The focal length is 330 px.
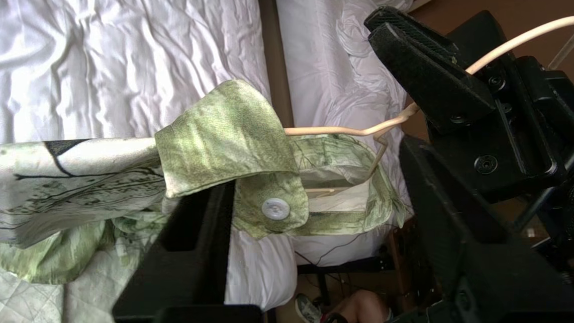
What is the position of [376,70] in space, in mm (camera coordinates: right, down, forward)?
(489, -493, 1757)

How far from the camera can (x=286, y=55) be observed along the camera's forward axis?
1.728 m

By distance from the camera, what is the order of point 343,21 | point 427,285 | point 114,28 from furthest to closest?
point 343,21, point 427,285, point 114,28

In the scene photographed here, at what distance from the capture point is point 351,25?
1756mm

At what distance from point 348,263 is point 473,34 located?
153.3cm

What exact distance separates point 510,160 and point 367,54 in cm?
177.3

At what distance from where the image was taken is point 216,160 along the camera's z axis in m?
0.117

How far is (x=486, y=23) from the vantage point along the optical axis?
0.590 feet

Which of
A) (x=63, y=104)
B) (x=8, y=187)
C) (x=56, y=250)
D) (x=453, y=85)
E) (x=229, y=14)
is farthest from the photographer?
(x=229, y=14)

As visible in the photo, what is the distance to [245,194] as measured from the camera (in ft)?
0.480

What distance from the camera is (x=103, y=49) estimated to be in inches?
24.47

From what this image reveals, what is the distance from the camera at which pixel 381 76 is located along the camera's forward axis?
173.7 centimetres

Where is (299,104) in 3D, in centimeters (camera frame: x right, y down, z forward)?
(6.7, -28.9, 165.9)

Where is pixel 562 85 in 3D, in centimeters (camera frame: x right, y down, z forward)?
(14.4, -4.0, 16.7)

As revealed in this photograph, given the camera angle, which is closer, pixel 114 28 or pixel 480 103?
pixel 480 103

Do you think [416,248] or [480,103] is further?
[416,248]

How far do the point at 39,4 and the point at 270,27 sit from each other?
1386 mm

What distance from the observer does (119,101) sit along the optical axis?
2.060ft

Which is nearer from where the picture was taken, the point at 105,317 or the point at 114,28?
the point at 105,317

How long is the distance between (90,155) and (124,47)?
0.642 metres

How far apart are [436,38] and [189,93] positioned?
0.685 meters

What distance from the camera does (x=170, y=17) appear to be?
773mm

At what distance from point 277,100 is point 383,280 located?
104.9 cm
